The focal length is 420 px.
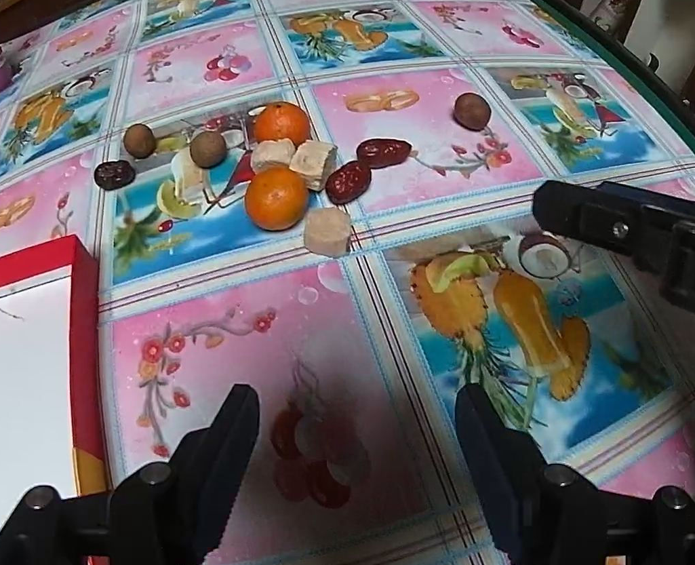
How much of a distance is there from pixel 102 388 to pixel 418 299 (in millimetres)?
160

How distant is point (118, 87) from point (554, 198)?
351 millimetres

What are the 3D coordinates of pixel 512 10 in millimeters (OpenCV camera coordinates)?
(189, -315, 379)

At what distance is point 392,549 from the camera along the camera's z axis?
138mm

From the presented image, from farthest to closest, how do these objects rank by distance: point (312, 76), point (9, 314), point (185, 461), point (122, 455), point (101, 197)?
point (312, 76) → point (101, 197) → point (9, 314) → point (122, 455) → point (185, 461)

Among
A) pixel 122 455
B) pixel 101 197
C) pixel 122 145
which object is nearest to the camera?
pixel 122 455

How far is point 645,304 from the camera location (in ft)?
0.632

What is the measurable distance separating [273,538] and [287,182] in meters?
0.161

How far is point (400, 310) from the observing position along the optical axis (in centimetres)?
19.4

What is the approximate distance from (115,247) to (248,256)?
0.273ft

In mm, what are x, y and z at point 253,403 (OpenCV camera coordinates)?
(-27, 34, 113)

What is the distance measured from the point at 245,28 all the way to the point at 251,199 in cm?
24.7

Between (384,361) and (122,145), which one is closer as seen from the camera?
(384,361)

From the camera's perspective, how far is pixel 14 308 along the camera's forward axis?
0.188m

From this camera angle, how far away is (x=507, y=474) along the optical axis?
0.248 feet

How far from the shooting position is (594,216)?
4.52 inches

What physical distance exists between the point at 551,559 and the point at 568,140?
0.287m

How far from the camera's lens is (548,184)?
13.1 centimetres

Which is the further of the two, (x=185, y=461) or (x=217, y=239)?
(x=217, y=239)

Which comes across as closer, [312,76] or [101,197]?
[101,197]

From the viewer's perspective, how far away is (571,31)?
0.367m

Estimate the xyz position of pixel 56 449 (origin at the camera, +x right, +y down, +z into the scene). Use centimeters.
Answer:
(-13.9, 7.9, 15.1)

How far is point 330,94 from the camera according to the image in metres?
0.276
